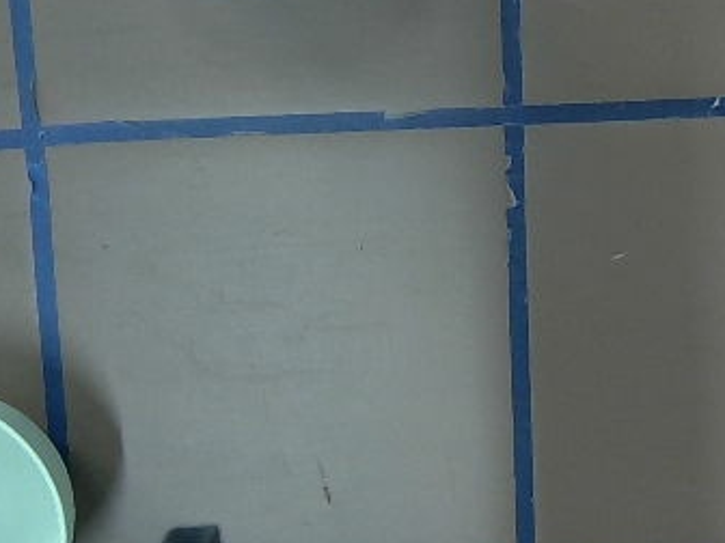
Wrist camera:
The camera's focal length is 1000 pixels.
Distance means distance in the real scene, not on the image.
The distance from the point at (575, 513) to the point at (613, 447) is 4.2 cm.
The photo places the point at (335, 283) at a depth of 51.8 cm.
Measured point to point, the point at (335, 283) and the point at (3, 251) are 17.1 cm apart.
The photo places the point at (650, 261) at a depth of 50.3 cm.
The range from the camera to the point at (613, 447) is 52.4 cm.
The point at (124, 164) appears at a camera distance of 51.5 cm.
